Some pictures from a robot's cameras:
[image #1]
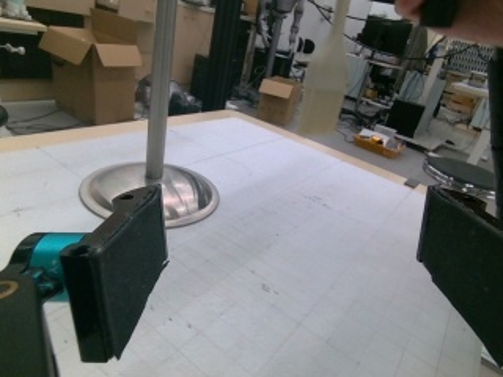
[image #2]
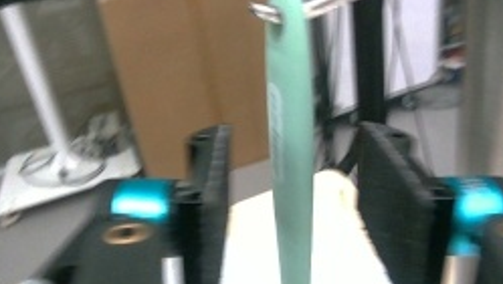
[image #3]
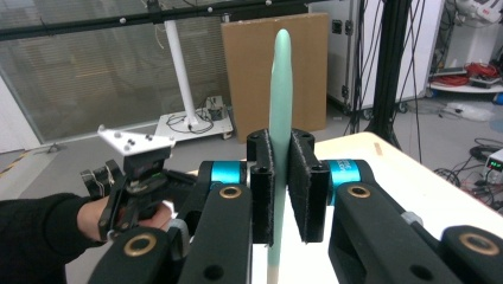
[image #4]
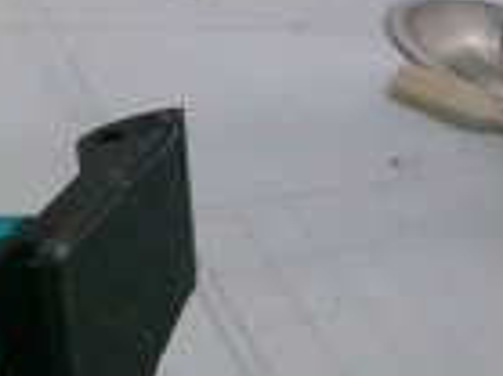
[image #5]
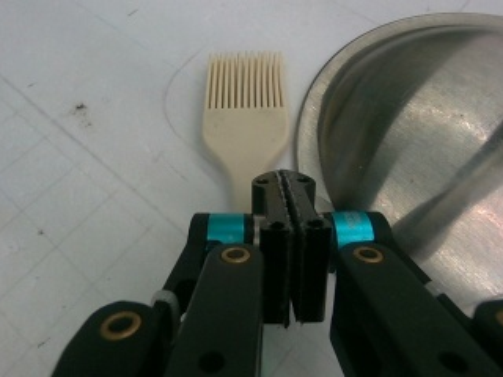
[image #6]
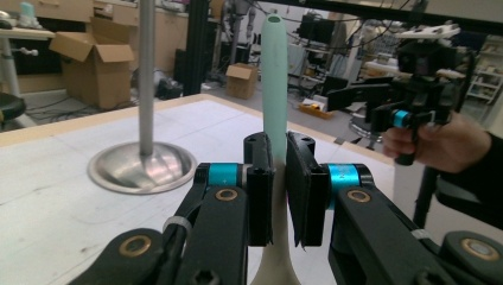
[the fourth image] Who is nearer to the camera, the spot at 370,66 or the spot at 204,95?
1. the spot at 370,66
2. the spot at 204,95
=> 2. the spot at 204,95
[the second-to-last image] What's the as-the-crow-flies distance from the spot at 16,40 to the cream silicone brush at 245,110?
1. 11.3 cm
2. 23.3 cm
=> 1. 11.3 cm
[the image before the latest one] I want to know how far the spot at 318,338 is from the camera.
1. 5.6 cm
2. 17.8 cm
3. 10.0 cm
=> 3. 10.0 cm
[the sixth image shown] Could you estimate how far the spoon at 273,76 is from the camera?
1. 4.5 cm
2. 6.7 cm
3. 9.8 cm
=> 3. 9.8 cm
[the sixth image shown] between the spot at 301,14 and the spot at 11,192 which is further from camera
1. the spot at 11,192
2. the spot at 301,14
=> 2. the spot at 301,14
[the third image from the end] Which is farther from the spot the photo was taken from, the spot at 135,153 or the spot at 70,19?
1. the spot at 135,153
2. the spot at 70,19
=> 2. the spot at 70,19
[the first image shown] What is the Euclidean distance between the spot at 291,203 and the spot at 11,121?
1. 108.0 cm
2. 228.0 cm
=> 2. 228.0 cm
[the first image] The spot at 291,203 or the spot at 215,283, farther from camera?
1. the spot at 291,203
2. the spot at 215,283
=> 1. the spot at 291,203
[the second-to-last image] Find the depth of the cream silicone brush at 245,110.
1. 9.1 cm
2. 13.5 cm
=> 2. 13.5 cm
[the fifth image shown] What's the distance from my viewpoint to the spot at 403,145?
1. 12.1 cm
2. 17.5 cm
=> 1. 12.1 cm
